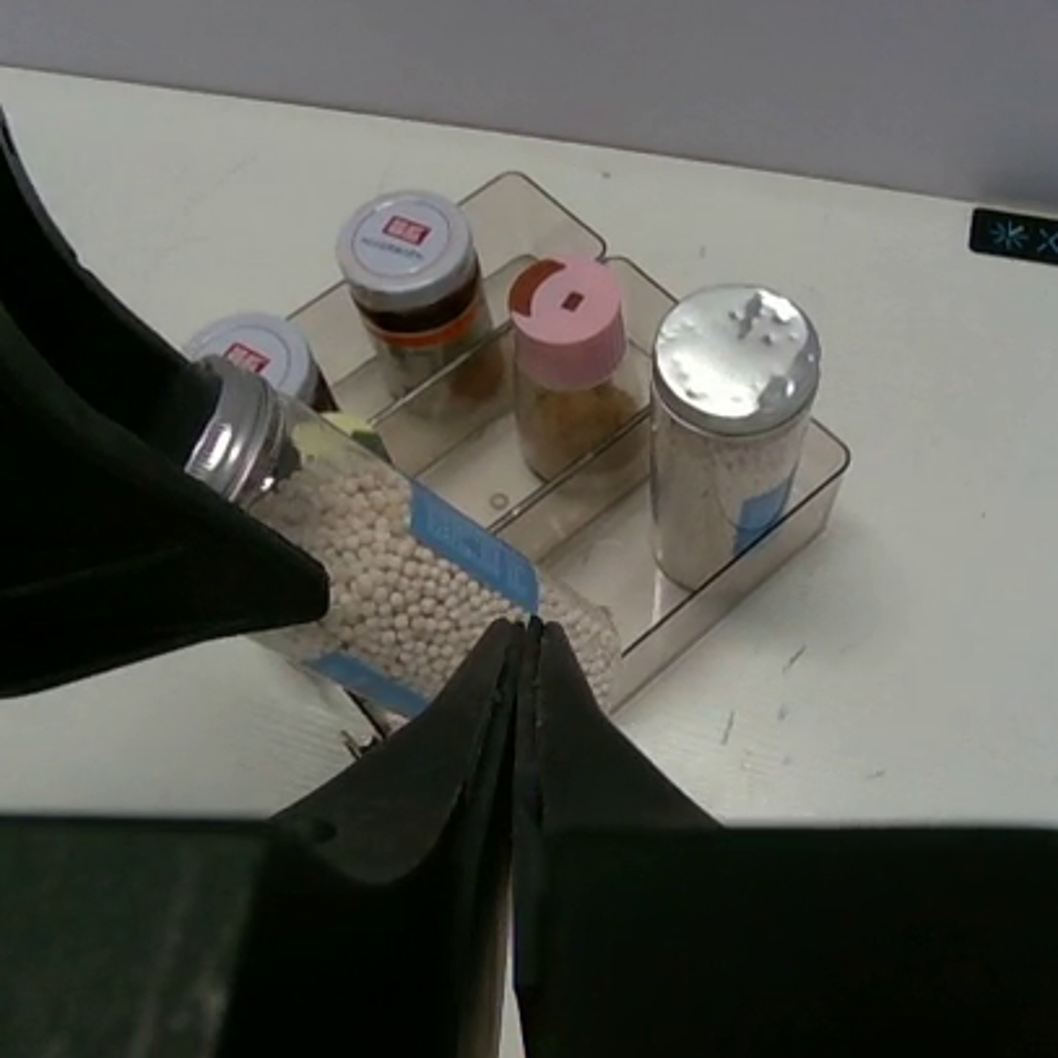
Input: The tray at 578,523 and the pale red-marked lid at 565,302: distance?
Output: Approximately 111 mm.
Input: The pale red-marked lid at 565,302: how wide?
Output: I'd put it at 43 mm.
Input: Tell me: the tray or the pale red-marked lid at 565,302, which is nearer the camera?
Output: The pale red-marked lid sits closer.
